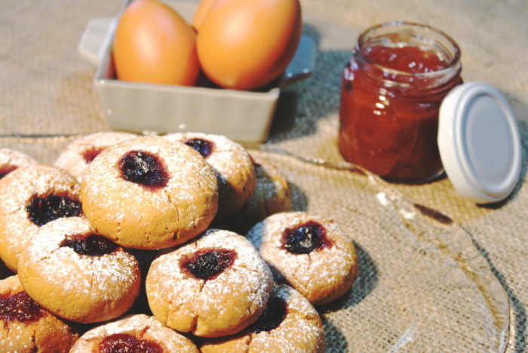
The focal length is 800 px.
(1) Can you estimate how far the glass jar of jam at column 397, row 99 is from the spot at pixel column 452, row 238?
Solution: Close to 2.6 inches.
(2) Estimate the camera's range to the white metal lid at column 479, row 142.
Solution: Roughly 14.2 inches from the viewpoint.
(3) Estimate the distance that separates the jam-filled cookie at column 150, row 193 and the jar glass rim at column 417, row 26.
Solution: That's roughly 6.6 inches.
